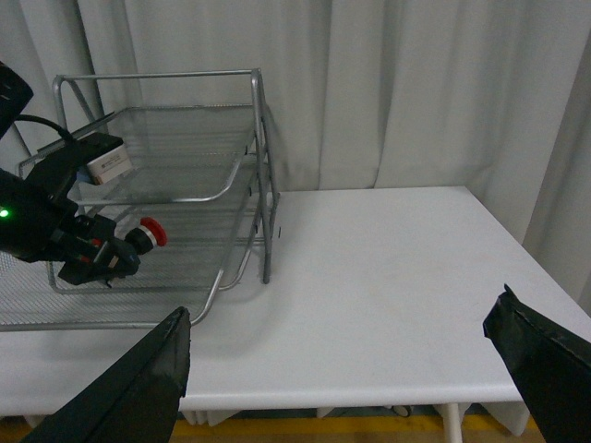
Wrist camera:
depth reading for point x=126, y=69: 24.2 inches
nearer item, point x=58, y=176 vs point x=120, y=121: point x=58, y=176
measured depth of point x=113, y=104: 25.4 inches
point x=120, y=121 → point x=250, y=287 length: 15.8 inches
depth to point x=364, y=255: 22.8 inches
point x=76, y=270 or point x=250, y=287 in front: point x=76, y=270
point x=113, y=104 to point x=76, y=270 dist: 16.7 inches
